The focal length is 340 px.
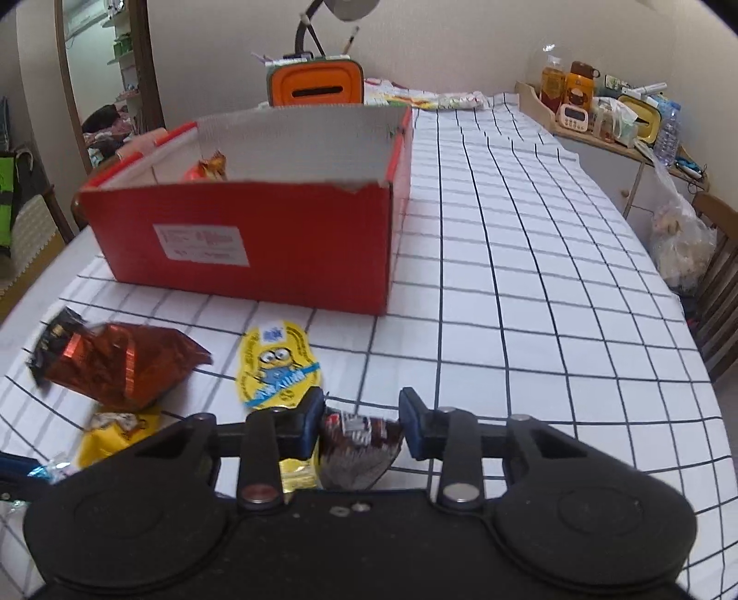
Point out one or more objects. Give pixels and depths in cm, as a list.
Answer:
- wrapped snack [206, 167]: 32.4 cm
- dark brown snack packet [358, 446]: 11.7 cm
- orange container [316, 86]: 56.9 cm

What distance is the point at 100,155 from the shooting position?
2.353 m

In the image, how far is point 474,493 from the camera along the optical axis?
0.055m

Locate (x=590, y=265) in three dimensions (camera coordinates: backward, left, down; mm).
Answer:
(-303, -241, -52)

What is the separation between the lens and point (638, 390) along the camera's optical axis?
0.195 meters

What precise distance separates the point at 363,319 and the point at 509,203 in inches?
10.57

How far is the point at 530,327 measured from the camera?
245 mm

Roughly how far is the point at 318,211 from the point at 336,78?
0.555 metres

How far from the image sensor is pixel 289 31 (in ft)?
2.566

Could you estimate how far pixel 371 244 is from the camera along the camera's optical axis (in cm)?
20.6

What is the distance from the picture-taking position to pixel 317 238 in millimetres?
209

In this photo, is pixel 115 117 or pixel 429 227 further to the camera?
pixel 115 117

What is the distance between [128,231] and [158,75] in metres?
1.211

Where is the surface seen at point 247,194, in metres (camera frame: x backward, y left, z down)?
(-0.190, 0.070, -0.072)

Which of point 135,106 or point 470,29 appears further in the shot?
point 135,106

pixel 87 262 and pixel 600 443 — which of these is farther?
pixel 87 262

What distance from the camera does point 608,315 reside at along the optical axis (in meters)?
0.251

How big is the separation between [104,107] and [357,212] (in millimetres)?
4014
